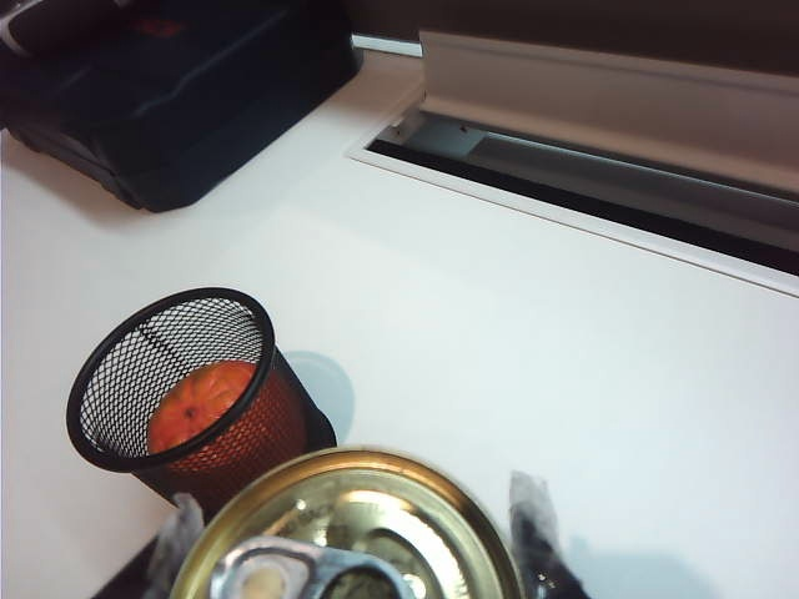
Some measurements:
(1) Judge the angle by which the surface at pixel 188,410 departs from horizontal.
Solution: 7°
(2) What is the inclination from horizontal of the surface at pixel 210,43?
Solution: 1°
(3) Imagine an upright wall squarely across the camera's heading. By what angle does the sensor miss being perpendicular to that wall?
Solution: 44°
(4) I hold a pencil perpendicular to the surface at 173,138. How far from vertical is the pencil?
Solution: 89°
